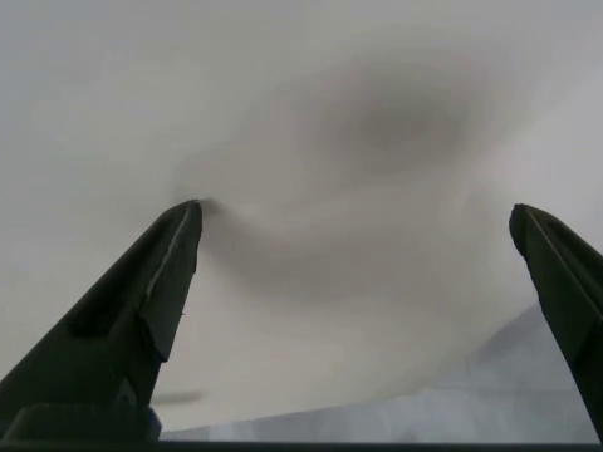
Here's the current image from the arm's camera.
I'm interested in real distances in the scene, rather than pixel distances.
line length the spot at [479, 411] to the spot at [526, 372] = 92 millimeters
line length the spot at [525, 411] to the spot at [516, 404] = 14 millimeters
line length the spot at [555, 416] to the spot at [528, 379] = 55 millimeters
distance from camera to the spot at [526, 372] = 582 millimeters
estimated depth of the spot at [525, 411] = 562 millimeters
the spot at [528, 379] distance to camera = 574 millimeters
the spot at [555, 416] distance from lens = 538 millimeters
